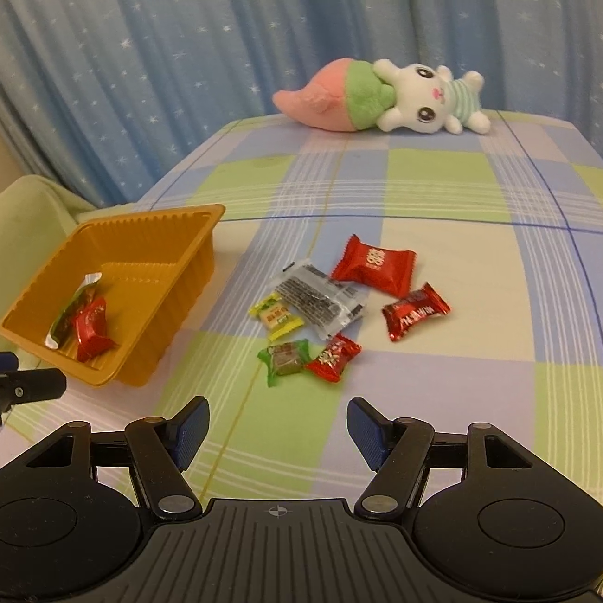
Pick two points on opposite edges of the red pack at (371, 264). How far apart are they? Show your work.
Actual span ≈ 6.5 cm
Endpoints: (341, 256), (412, 276)
Span in pixels = √((412 - 341)² + (276 - 256)²) = 74 px
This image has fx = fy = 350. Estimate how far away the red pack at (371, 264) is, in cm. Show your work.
Depth = focal length · actual span / span in pixels = 350 · 6.5 / 74 = 30.7 cm
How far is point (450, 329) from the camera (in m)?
0.25
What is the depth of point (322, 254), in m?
0.35
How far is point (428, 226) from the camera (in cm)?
33.0
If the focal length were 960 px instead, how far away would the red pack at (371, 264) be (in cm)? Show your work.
Depth = focal length · actual span / span in pixels = 960 · 6.5 / 74 = 84.3 cm
